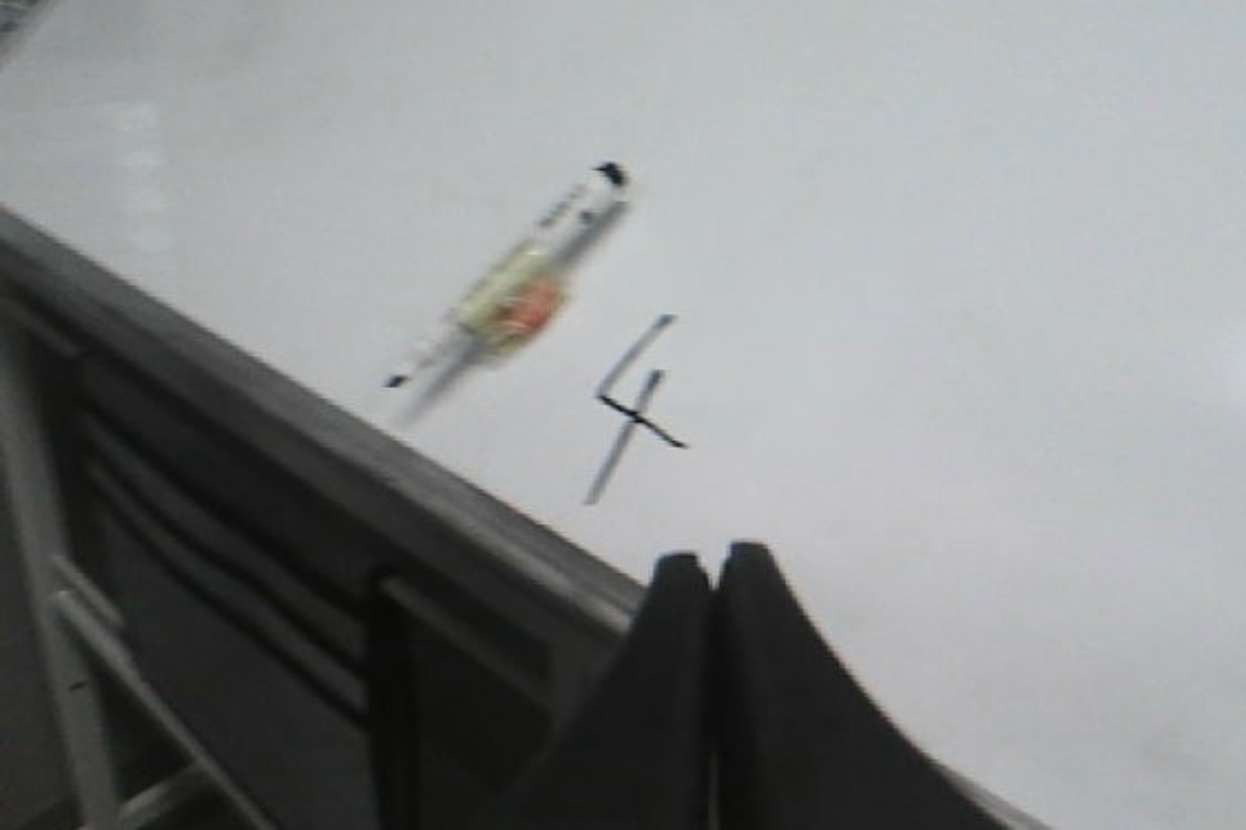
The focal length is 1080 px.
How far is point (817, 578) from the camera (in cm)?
35.3
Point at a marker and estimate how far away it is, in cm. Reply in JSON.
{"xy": [518, 295], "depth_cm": 45.0}
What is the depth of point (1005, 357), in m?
0.360
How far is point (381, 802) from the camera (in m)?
0.658
